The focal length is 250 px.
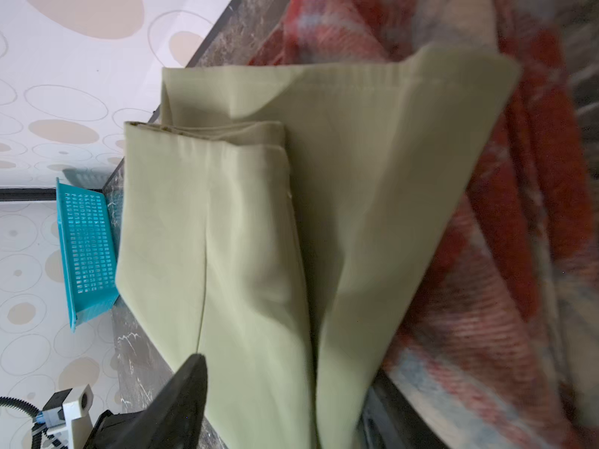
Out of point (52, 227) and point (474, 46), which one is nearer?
point (474, 46)

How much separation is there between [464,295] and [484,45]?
0.245 ft

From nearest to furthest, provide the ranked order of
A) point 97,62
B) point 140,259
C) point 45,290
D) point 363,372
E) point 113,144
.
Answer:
point 363,372, point 140,259, point 97,62, point 113,144, point 45,290

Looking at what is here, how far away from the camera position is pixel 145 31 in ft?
0.891

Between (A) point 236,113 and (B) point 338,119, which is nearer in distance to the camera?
(B) point 338,119

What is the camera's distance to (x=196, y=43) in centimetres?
29.3

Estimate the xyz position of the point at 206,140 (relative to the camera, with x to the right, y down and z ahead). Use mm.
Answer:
(-46, -39, 119)

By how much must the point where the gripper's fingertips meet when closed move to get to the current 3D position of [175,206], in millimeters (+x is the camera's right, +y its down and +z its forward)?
(-68, -60, 54)

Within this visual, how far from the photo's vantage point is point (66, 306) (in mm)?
746

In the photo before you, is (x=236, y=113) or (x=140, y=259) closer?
(x=236, y=113)

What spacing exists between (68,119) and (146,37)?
26.3 cm

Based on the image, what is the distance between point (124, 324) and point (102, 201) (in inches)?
12.83

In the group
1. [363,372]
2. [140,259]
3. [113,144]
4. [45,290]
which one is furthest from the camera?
[45,290]

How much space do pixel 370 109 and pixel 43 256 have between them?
3.425 ft

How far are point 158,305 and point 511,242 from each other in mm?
193

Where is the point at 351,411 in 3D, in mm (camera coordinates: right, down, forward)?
(16, 56, 82)

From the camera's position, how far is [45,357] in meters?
0.698

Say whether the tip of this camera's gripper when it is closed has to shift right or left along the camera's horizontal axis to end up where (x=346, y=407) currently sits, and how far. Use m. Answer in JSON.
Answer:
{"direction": "right", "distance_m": 0.023}

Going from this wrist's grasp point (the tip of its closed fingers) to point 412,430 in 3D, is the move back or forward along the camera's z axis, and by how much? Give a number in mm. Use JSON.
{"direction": "back", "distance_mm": 32}

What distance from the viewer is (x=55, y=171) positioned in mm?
614

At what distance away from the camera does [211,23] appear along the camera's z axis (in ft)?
0.887

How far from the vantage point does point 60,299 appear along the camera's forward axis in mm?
736

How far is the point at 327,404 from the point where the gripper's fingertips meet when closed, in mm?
21

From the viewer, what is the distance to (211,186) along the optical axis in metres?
0.123

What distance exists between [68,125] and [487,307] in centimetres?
62.1

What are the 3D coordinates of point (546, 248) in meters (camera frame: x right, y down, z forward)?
(0.080, 0.007, 0.089)

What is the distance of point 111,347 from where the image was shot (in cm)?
82.0
